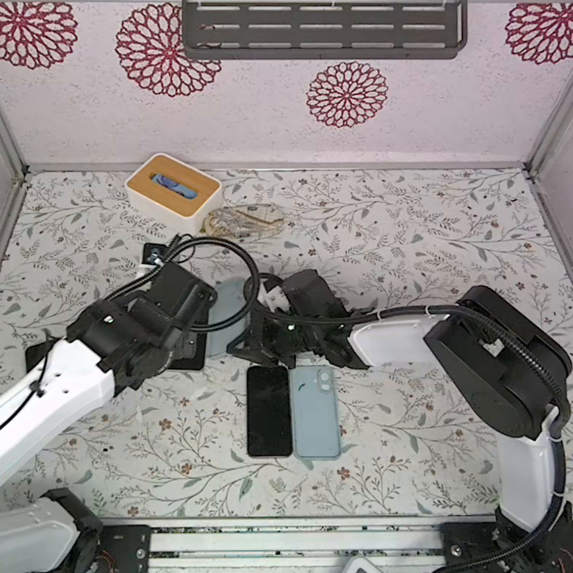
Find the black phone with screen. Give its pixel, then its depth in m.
(271, 417), 0.871 m
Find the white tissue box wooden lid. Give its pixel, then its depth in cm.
(164, 190), 112.0 cm
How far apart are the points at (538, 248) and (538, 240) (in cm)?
2.3
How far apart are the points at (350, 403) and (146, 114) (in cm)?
70.6
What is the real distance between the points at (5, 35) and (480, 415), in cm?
99.9
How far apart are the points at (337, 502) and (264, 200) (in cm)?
59.8
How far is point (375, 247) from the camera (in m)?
1.10
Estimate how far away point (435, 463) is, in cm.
84.2
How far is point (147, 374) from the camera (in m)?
0.57
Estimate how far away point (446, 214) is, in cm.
115.9
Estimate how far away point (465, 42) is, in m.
0.92
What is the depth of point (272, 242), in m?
1.11
